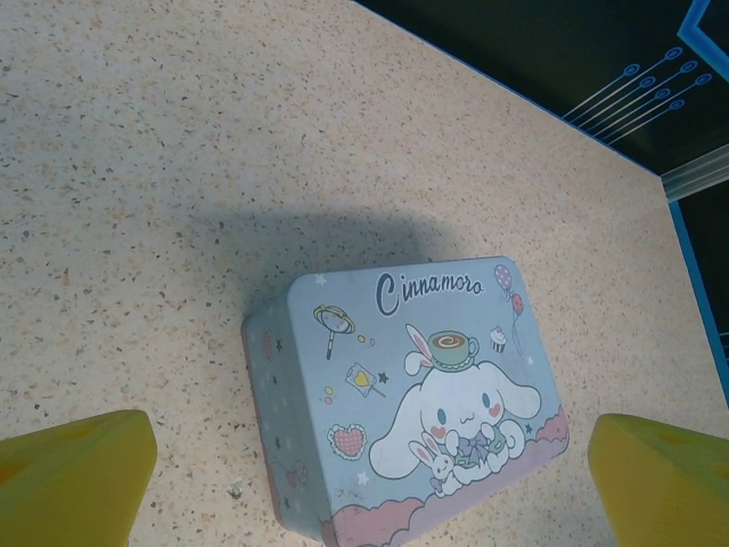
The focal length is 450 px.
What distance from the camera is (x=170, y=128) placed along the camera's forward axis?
28.0 centimetres

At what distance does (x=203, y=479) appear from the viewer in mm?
228

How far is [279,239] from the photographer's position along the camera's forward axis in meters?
0.30

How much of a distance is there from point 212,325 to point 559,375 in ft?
1.04

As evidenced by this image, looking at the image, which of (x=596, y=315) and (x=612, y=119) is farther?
(x=612, y=119)

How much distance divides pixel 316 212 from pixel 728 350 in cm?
67.4

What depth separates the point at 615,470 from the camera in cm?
8.5

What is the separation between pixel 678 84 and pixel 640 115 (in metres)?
0.06

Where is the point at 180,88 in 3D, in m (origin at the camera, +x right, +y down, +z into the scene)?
(-0.123, -0.123, 0.293)

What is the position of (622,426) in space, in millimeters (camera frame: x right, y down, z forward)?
(49, 29, 84)

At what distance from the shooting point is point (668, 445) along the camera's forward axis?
0.07 metres

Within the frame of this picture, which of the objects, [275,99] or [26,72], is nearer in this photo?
[26,72]

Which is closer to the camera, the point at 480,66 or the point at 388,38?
the point at 388,38

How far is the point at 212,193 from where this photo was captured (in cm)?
28.1

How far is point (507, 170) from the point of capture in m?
0.47

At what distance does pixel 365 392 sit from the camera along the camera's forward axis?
0.684 feet

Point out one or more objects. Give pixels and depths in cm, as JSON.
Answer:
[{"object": "blue tin", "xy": [410, 399], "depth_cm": 22.1}]

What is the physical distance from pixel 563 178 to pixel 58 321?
20.58 inches
